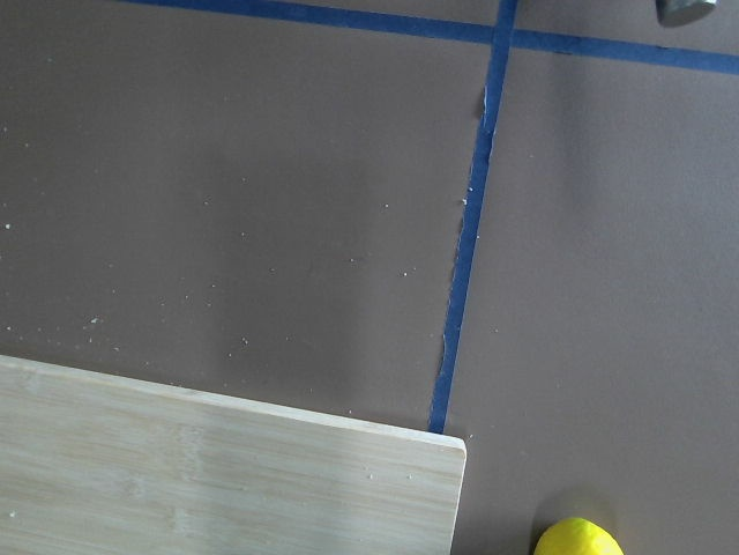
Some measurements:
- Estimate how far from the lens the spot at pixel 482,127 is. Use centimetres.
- The spot at pixel 482,127 sits about 31.5cm away.
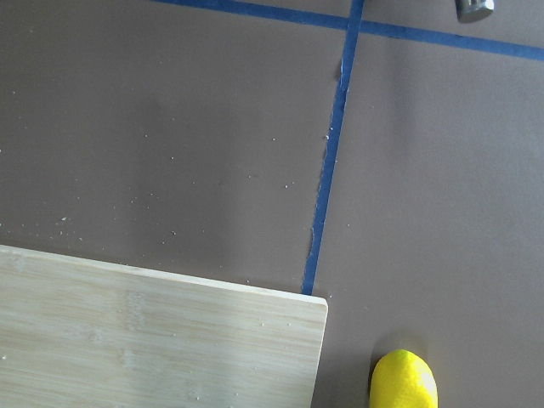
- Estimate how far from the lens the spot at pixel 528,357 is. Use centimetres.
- The spot at pixel 528,357 sits about 36.8cm away.
